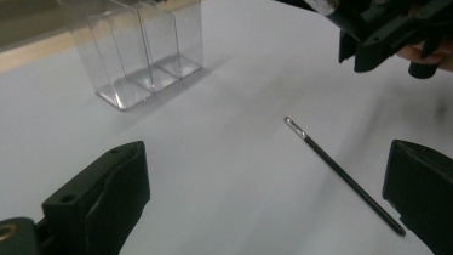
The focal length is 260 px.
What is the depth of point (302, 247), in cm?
18.9
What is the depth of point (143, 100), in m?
0.294
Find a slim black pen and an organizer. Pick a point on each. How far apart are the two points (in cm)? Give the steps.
Slim black pen: at (374, 205), depth ≈ 21.3 cm
Organizer: at (136, 28), depth ≈ 24.3 cm
Gap in the image plane ≈ 25.9 cm
Depth gap = 24.3 − 21.3 = 3.0 cm
Straight-line distance = √(gap in the image plane² + depth gap²) = √(25.9² + 3.0²) = 26.1 cm
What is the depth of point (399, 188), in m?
0.083
